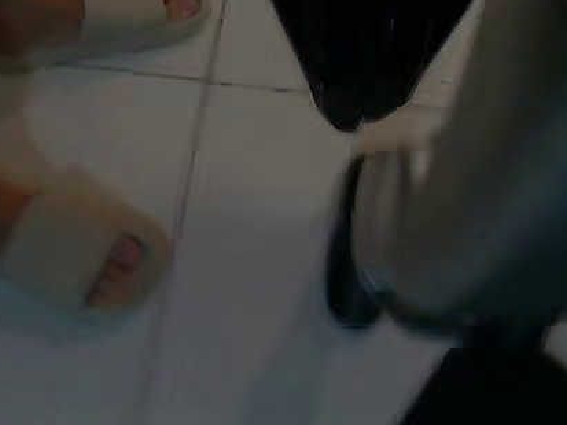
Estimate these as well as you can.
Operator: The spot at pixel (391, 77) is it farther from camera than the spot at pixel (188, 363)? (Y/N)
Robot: N
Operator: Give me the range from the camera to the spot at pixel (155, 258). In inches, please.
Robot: 22.8 in, roughly.
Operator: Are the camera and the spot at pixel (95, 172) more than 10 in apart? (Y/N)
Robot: Y
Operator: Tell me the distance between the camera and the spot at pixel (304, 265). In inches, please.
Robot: 23.4 in from the camera.
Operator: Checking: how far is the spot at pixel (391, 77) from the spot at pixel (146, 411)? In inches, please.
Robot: Just about 21.9 in.
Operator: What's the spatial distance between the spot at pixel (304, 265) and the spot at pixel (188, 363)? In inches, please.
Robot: Around 6.2 in.
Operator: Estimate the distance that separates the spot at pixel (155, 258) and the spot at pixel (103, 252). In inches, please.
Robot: My estimate is 2.1 in.
